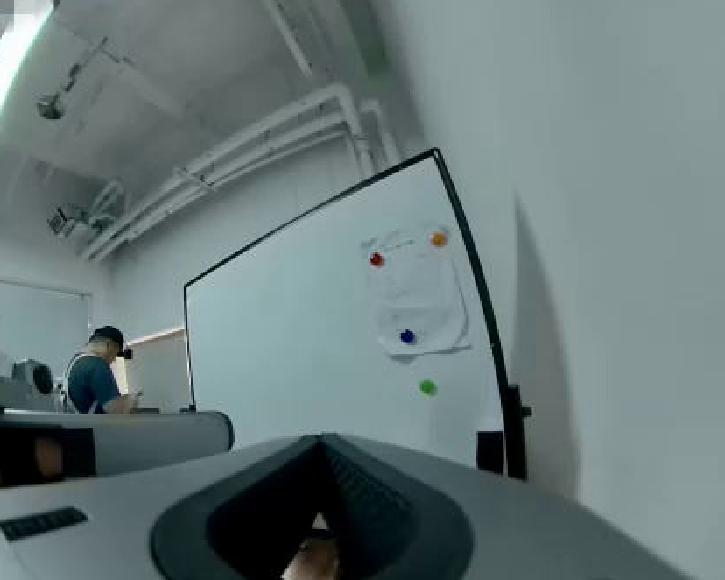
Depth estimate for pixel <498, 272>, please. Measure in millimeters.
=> 991
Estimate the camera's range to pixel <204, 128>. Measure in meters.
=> 2.030
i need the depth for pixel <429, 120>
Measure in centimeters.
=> 135.5
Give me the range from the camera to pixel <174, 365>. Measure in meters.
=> 1.991
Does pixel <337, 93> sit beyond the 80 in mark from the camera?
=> no
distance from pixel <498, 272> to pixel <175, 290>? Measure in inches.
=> 99.4
